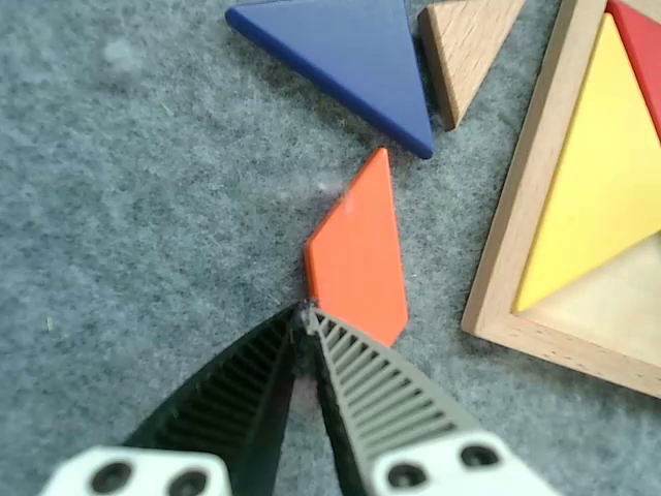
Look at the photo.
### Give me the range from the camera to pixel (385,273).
124 mm

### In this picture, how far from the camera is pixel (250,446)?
81 mm

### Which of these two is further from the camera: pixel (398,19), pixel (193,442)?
Pixel (398,19)

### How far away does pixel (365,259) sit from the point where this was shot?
122 mm

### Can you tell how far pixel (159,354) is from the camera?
120 mm

